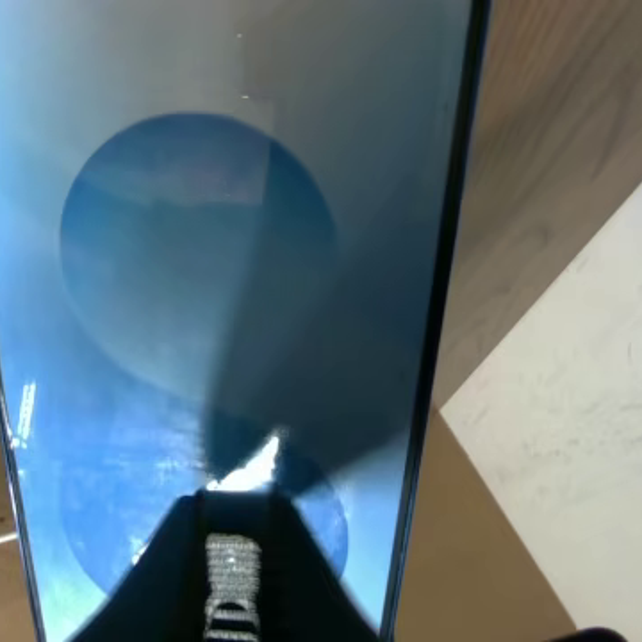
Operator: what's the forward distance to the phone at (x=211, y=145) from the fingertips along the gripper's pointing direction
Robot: About 1.7 centimetres
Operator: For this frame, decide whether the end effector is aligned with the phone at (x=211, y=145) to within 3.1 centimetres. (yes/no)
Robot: No
